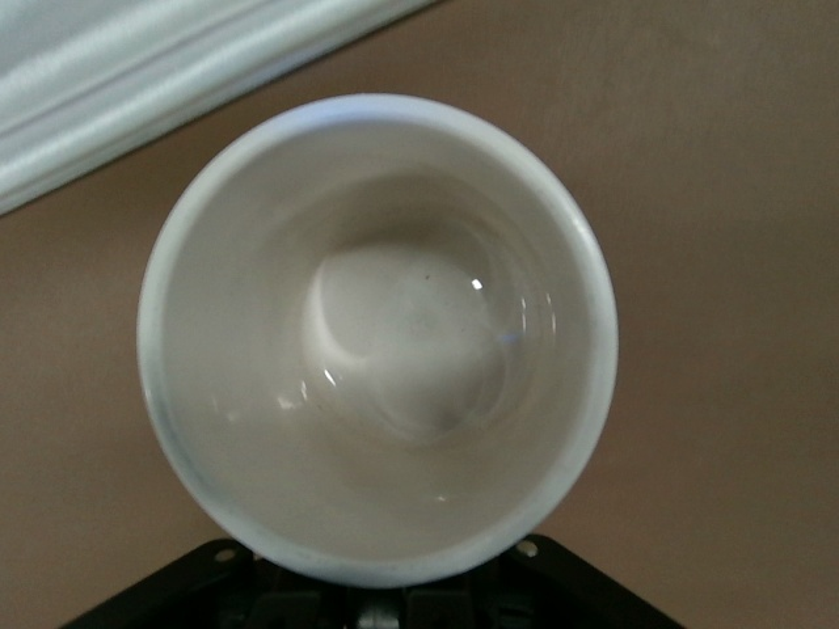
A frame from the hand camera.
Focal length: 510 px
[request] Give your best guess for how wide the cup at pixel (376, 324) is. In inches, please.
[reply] 4.0
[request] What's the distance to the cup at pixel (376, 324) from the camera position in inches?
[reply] 7.4
